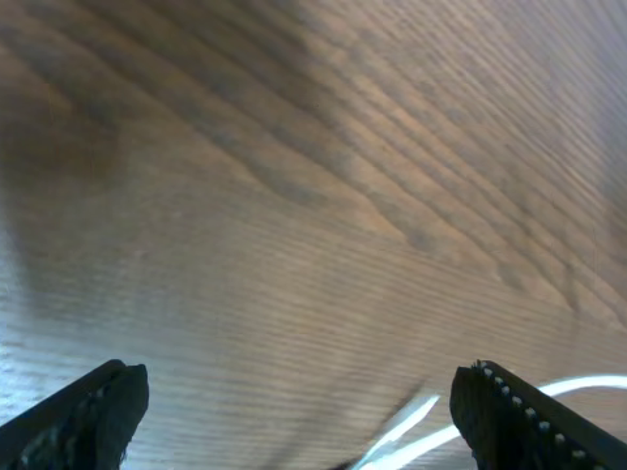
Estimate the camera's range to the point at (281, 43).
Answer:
17.5 centimeters
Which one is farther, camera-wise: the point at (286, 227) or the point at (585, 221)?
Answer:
the point at (585, 221)
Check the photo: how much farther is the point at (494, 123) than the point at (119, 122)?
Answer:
10.4 centimeters
